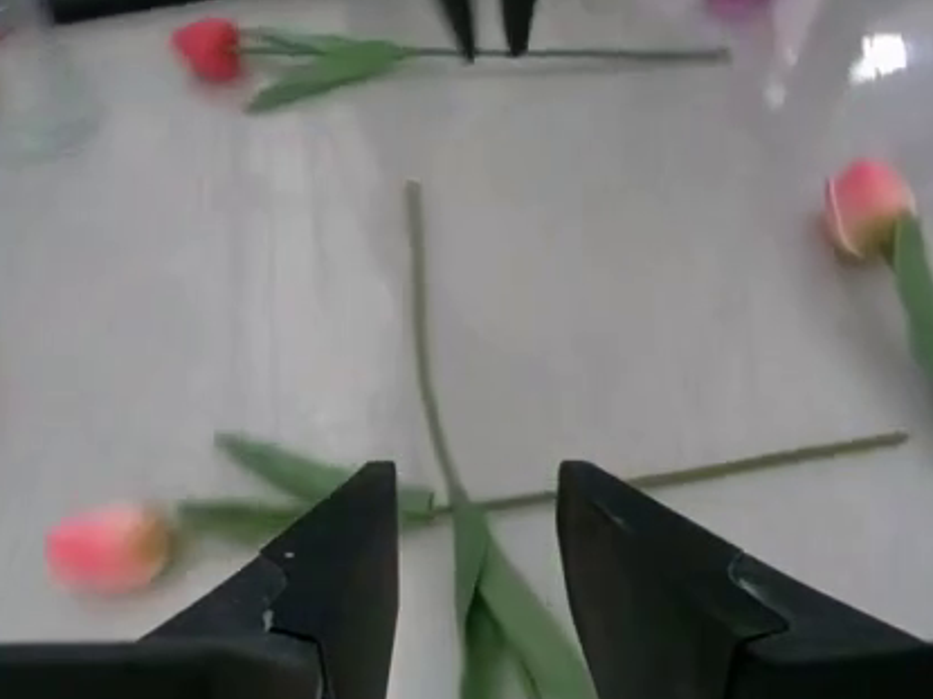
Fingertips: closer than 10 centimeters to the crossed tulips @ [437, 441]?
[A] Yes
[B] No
B
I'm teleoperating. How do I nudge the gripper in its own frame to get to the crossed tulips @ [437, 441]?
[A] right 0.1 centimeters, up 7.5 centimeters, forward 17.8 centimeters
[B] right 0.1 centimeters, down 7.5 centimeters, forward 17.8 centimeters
B
